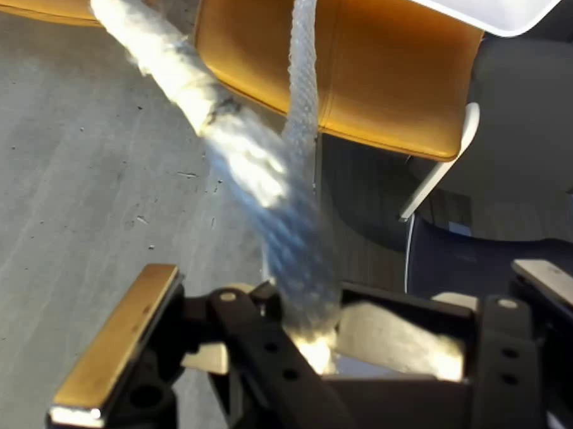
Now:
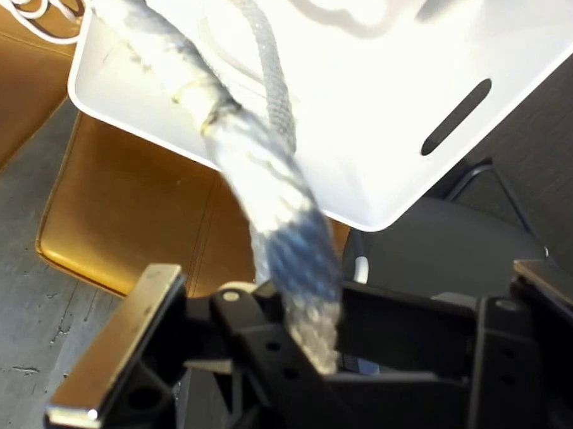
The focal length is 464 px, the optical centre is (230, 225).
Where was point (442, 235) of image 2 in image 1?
[557, 82]
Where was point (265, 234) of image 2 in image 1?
moved
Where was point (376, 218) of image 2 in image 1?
[514, 23]
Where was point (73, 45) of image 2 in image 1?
out of view
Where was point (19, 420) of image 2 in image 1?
[189, 210]
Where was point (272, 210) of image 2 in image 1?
moved
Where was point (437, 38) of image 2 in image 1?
out of view
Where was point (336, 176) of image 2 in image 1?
out of view
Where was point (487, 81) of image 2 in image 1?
out of view
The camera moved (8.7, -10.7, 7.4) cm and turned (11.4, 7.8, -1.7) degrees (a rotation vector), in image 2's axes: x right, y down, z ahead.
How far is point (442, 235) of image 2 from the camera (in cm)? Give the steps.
Match in image 1: (557, 82)
Lens distortion: small
Corrected for the turn = (557, 82) rotated by (-11.4, -7.8, 1.7) degrees = (463, 193)
Parallax in y = 193 - 235 = -42 px
Pixels from centre = 193 - 225 = -32 px
Depth = (focal length * move down - pixels from centre * move ahead) / parallax = (464 * (-10.7) - (-32) * 7.4) / (-42) = (-4964.8 - (-236.8)) / (-42) = -4728 / (-42) = 112.6 cm
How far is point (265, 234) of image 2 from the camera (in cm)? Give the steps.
Match in image 1: it moved, so can't triangulate
Estimated depth: about 13.1 cm
